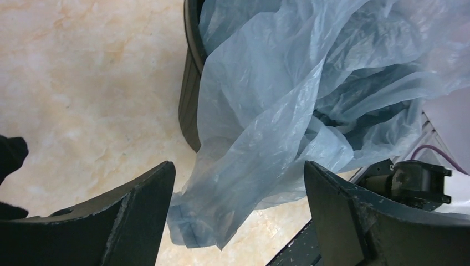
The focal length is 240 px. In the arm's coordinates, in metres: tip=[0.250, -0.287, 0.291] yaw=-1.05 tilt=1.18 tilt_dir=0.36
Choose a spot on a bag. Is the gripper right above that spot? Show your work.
Bag: pixel (260, 127)
Spot straight below the gripper: (238, 164)
Error right in the picture: about 0.001 m
Error up in the picture: about 0.014 m
Picture right, in the arm's axes = (cos(yaw), sin(yaw)) = (cos(-1.05), sin(-1.05)) = (0.498, -0.867)
Picture up, in the arm's axes = (-sin(yaw), cos(yaw)) = (0.867, 0.498)
Move = error right * picture right + error up * picture up = 0.001 * (0.498, -0.867) + 0.014 * (0.867, 0.498) = (0.013, 0.006) m
New position = tip + move = (0.250, -0.287) + (0.013, 0.006) = (0.263, -0.281) m
Distance to move = sqrt(0.013^2 + 0.006^2) = 0.014 m
Lined up (within 0.02 m)? 0.014 < 0.02, so yes
